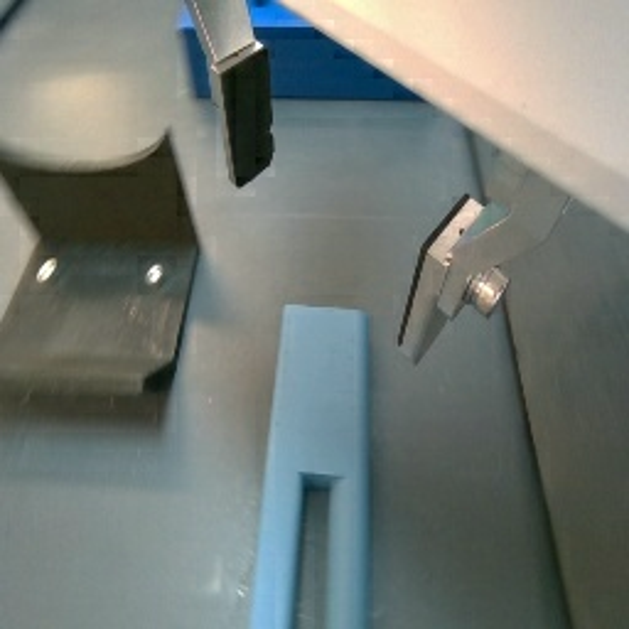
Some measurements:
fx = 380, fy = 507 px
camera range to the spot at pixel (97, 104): 36.1 centimetres
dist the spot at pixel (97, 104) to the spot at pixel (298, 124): 19.5 centimetres
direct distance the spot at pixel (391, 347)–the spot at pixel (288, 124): 18.7 centimetres
